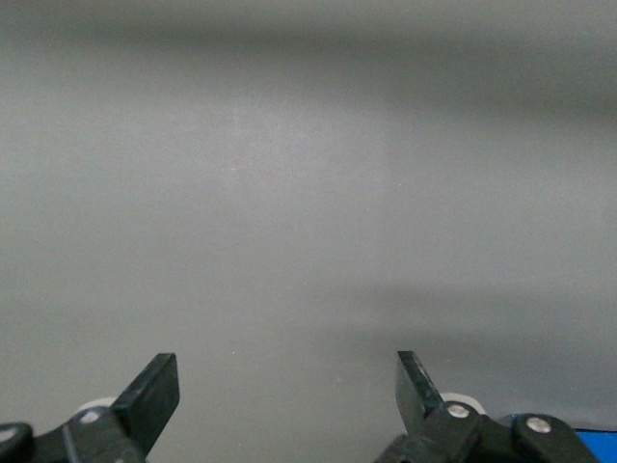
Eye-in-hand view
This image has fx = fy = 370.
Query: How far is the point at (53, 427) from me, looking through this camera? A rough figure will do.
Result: About 23 in
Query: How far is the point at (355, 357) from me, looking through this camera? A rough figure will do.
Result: About 21 in
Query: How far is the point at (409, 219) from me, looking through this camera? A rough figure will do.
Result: About 20 in
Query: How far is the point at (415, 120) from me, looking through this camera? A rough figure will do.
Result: About 20 in
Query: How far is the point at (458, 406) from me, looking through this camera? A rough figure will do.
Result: About 4 in
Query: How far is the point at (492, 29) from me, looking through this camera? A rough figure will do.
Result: About 19 in
